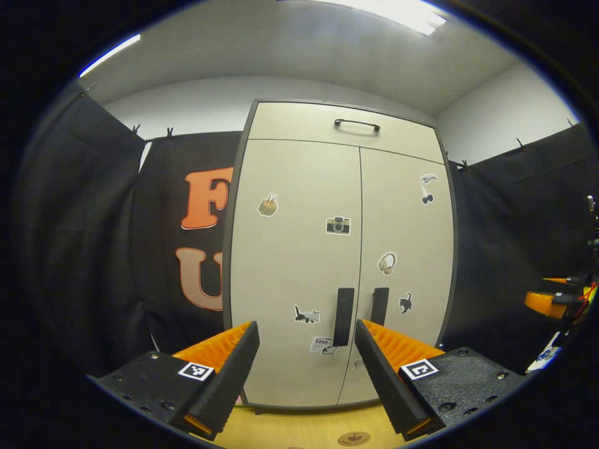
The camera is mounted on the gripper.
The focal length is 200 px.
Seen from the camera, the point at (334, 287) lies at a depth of 343 mm.
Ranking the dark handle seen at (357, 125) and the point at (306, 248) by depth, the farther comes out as the dark handle seen at (357, 125).
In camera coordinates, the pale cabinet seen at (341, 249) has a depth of 355 mm.
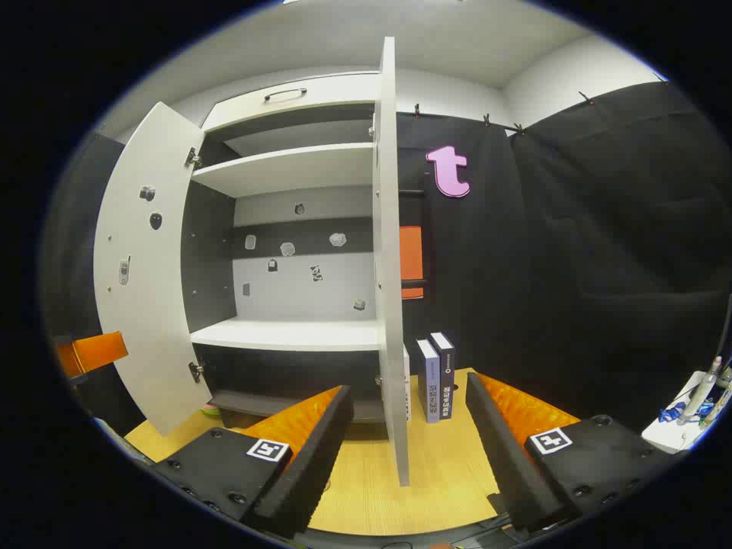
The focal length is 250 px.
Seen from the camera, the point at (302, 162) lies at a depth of 484 mm.
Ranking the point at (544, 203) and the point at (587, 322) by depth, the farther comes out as the point at (544, 203).
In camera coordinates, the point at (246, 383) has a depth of 584 mm.
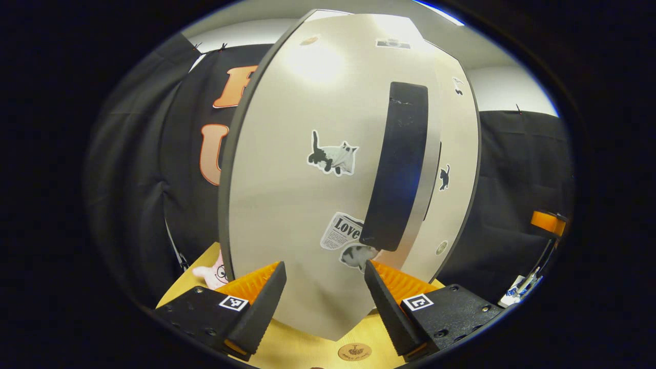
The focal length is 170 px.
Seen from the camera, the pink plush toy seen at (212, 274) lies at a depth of 315 mm.
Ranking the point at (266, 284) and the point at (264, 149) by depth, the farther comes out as the point at (264, 149).
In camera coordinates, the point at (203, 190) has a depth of 569 mm.
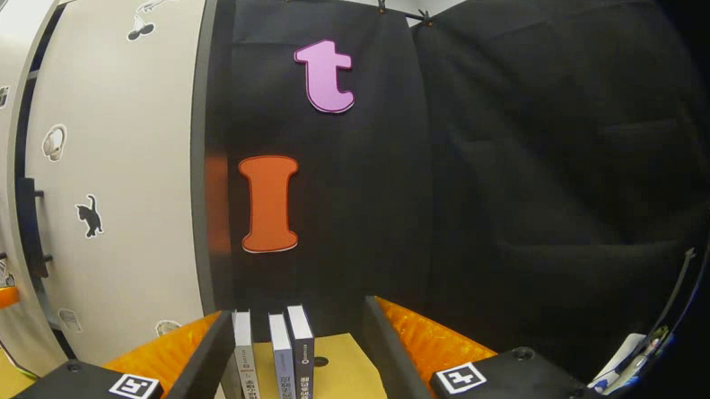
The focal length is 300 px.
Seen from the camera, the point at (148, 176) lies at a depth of 267 mm.
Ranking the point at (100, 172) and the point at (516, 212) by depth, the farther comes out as the point at (516, 212).
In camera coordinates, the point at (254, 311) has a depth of 715 mm.
